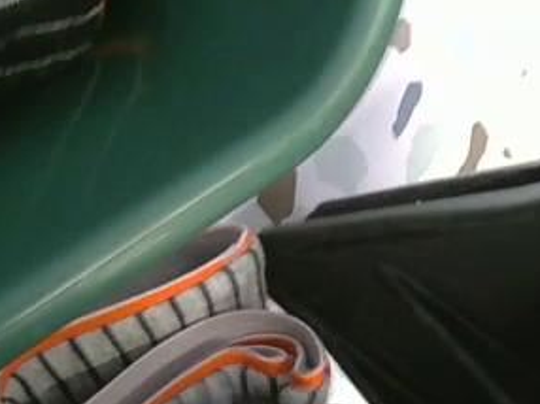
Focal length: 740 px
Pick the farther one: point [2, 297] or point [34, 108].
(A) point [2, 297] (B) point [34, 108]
B
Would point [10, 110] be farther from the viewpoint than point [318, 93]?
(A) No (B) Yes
B
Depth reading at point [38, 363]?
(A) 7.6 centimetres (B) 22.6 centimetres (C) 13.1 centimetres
C
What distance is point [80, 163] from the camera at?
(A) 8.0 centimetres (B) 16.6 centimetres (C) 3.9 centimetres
A
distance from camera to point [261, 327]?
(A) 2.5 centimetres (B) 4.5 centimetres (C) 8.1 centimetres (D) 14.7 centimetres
D
